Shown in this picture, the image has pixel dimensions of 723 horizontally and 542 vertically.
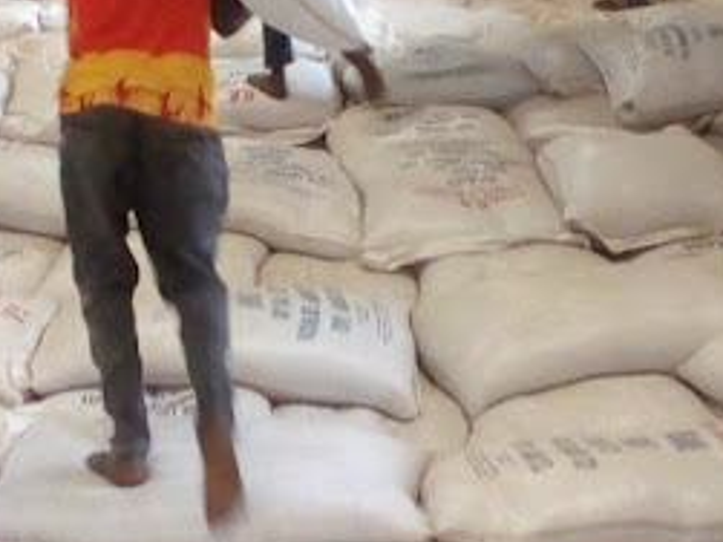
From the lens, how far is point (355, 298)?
2.94 meters

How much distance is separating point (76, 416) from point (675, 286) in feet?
3.22

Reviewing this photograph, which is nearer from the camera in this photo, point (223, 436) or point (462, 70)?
point (223, 436)

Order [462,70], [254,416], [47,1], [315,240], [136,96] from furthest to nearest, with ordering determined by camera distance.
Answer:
[47,1] > [462,70] > [315,240] > [254,416] > [136,96]

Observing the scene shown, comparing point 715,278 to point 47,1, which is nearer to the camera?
point 715,278

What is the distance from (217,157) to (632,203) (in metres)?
1.28

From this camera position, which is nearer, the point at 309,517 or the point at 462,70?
the point at 309,517

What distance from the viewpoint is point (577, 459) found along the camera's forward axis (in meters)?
2.30

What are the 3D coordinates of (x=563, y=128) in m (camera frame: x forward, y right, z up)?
(3.76, 0.44, 0.31)

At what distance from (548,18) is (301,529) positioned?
3282mm

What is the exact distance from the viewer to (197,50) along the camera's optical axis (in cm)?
219

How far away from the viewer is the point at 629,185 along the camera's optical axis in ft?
10.9

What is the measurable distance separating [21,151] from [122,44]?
139cm

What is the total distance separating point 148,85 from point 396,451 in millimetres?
634

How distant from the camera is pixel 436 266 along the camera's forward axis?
3.14 metres

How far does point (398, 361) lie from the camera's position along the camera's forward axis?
2728 millimetres

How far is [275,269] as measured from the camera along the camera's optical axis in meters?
3.17

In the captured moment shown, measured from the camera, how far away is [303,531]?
2173 millimetres

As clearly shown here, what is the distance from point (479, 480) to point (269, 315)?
0.57 m

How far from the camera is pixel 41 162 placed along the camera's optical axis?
3.36 meters

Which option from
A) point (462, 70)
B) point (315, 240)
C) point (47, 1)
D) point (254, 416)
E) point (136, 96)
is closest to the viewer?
point (136, 96)

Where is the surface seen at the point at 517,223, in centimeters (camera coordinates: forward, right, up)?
(329, 29, 9)

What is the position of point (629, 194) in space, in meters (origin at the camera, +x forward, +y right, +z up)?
(3.30, 0.51, 0.15)
